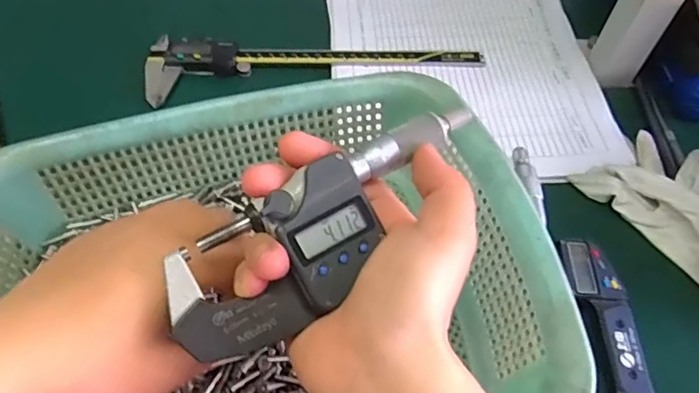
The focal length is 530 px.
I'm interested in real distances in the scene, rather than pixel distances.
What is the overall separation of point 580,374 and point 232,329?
6.11 inches

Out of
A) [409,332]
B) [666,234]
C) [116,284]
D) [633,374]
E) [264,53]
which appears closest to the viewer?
[409,332]

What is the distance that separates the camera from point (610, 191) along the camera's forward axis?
1.201ft

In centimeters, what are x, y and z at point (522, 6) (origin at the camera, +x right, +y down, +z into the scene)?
(16.0, -17.7, 49.1)

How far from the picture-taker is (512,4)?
49.2cm

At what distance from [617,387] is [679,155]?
0.631 feet

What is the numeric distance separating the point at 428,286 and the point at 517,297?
11.3 cm

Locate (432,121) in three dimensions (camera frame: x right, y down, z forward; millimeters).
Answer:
(38, -35, 244)

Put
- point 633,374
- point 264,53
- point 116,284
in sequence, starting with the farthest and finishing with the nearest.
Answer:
point 264,53 > point 633,374 > point 116,284

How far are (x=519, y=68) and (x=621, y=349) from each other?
24.3 cm

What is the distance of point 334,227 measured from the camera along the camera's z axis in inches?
8.62

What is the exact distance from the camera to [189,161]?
1.092 feet

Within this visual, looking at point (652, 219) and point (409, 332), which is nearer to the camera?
point (409, 332)

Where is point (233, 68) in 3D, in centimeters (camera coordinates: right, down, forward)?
(-9.7, -10.8, 44.3)

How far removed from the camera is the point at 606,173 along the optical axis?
373 millimetres

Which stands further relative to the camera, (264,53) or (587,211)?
(264,53)

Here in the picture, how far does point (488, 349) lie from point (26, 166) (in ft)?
0.928

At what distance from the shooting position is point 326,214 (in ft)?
0.710

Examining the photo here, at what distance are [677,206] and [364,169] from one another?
24.4 centimetres

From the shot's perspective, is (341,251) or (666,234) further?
(666,234)

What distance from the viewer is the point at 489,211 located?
0.973 feet

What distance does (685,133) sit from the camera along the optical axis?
1.347 ft

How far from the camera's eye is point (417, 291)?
186 millimetres
